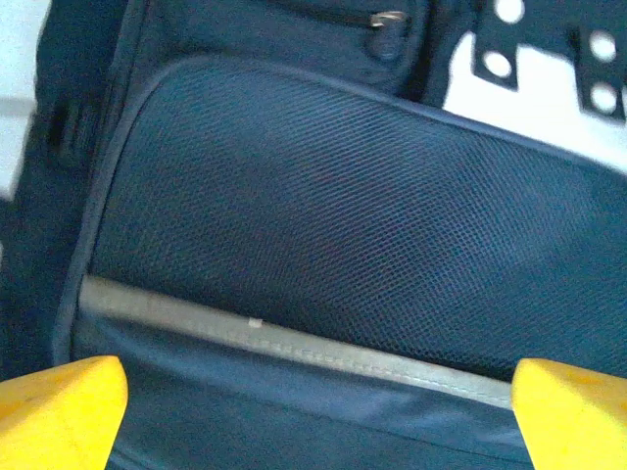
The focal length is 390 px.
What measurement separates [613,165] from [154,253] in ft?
0.699

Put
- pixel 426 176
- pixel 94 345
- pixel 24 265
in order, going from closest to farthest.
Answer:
1. pixel 94 345
2. pixel 426 176
3. pixel 24 265

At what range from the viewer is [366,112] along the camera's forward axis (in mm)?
162

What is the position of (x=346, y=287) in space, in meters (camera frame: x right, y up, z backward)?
(0.013, -0.019, -0.147)

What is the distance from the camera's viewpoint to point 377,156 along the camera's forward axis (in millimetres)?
157

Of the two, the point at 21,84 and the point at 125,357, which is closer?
the point at 125,357

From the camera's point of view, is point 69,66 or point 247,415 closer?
point 247,415

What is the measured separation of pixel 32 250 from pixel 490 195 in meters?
0.223

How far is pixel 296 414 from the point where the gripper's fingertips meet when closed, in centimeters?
5.7

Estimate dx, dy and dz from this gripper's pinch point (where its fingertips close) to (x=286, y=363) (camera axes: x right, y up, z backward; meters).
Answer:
(-0.011, -0.012, -0.047)

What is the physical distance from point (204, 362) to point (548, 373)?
105 millimetres

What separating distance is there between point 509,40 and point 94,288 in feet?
0.735

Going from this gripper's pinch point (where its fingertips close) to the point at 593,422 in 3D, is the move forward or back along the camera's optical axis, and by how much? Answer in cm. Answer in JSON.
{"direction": "back", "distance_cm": 2.5}

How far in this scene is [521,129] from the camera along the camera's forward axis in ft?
0.601

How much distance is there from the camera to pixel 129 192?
0.467 ft

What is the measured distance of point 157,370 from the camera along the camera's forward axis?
0.135m

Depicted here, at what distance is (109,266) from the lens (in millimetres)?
136

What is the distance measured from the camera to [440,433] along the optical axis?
14.7 centimetres

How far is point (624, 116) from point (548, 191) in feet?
0.261

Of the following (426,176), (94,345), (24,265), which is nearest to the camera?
(94,345)

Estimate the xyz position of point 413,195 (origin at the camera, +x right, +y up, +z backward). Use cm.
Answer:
(4.1, 1.7, -15.4)

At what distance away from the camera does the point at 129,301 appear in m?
0.135

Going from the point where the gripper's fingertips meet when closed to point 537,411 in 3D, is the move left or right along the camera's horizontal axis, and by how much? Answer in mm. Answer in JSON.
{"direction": "right", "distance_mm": 48}

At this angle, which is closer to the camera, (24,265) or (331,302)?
(331,302)

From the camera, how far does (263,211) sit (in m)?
0.146

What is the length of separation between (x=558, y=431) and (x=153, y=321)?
12.1 cm

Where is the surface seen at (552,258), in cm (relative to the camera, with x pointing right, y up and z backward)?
(10.0, -0.9, -16.0)
